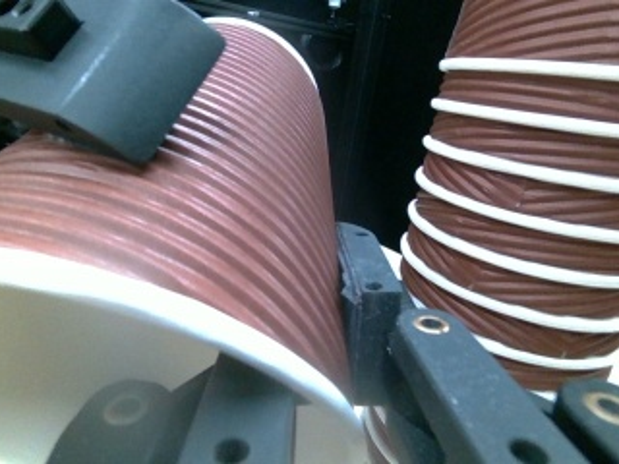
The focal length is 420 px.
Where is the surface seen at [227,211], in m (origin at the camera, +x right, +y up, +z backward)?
(-0.013, 0.003, -0.067)

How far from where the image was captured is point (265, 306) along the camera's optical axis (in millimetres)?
61

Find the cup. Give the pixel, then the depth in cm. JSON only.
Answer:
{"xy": [167, 211], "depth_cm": 6.0}

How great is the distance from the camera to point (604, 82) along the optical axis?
0.383 feet

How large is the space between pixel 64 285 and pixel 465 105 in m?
0.129

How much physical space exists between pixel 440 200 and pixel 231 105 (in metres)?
0.088

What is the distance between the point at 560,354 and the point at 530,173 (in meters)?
0.060

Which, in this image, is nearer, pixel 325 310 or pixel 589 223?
pixel 325 310

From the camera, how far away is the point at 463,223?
0.460 ft

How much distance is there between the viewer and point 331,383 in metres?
0.067

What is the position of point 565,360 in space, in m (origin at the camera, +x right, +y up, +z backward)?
(0.082, -0.041, -0.139)

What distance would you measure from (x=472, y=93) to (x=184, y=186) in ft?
0.355

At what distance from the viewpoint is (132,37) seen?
76 millimetres

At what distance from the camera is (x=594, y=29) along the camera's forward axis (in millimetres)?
117

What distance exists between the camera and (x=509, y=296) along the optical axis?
0.136 meters

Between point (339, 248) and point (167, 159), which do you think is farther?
point (339, 248)

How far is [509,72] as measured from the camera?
128 mm

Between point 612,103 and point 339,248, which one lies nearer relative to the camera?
point 339,248
